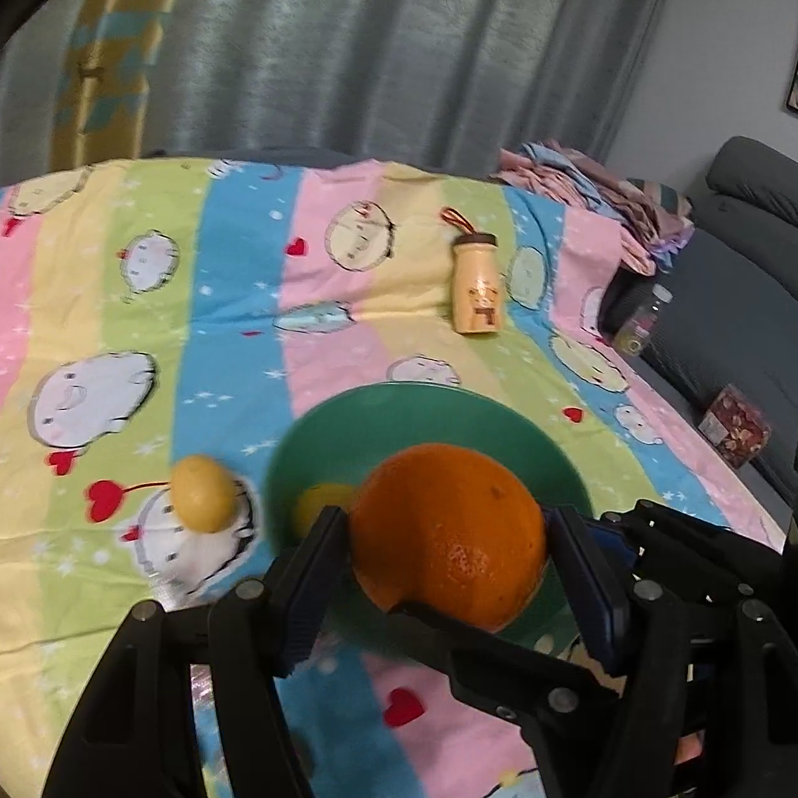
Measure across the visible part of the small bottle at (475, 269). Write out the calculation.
True span ≈ 6.7 cm
Endpoints: (451, 272), (499, 267)
Apparent span = √((499 − 451)² + (272 − 267)²) = 48 px
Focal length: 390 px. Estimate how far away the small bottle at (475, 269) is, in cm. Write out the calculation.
Distance = focal length × true span / apparent span = 390 × 6.7 / 48 = 54.4 cm
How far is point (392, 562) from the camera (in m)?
0.095
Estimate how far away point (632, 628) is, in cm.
6.8
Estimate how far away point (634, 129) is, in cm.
100.2
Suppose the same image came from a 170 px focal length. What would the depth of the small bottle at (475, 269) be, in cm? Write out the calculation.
Distance = focal length × true span / apparent span = 170 × 6.7 / 48 = 23.7 cm
